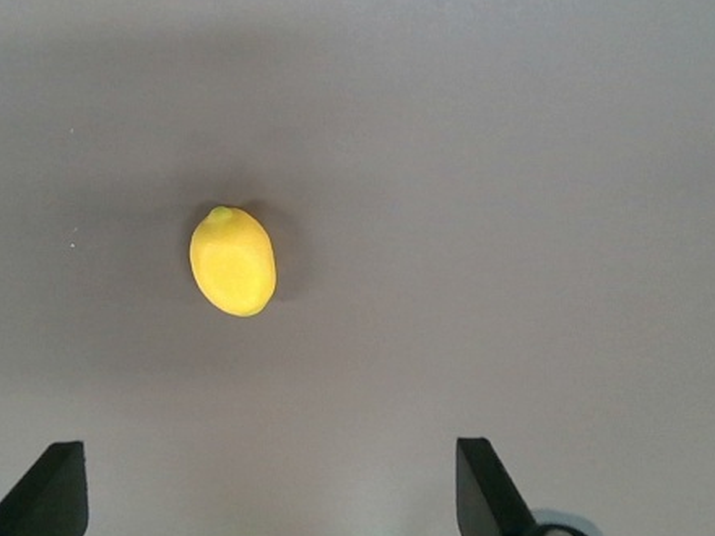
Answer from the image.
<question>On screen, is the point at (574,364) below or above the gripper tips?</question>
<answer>Above</answer>
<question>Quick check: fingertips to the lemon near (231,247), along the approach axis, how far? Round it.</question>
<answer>Roughly 31 cm</answer>
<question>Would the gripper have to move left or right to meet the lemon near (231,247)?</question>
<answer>Left</answer>
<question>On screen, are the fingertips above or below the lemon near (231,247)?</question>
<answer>Below</answer>
